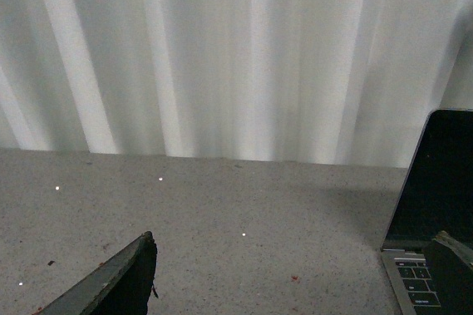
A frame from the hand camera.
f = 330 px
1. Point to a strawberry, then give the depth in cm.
I can't tell, because I don't see any strawberry.
2. Give a pixel on the laptop, and its distance along the optical axis in cm.
(461, 195), 37.6cm
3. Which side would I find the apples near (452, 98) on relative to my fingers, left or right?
This photo doesn't show any apples.
